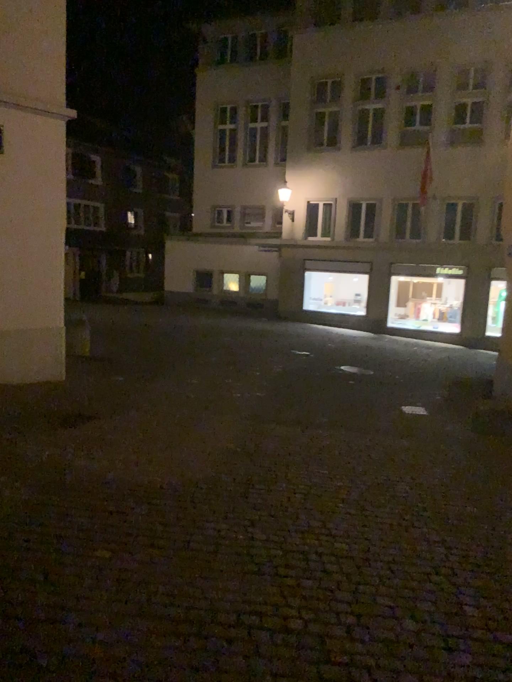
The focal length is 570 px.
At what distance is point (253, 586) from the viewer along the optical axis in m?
2.93

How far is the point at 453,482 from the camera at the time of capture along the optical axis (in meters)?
4.88

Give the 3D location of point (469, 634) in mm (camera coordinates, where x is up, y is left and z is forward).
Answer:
(-1419, -1011, 2678)

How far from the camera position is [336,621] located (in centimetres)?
268

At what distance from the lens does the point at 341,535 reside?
3.66 m

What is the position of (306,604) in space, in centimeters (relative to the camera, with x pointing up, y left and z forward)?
(-134, -25, 280)

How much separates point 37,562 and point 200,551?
876 millimetres

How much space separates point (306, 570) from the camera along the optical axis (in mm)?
3154

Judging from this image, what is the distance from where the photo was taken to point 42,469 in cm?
438

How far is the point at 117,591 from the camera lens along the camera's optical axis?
2.77 meters

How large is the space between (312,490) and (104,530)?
171cm

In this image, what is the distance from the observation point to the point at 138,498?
13.1ft

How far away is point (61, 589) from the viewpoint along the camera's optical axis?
9.06 ft

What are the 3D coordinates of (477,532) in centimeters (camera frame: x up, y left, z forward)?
(-136, -152, 388)
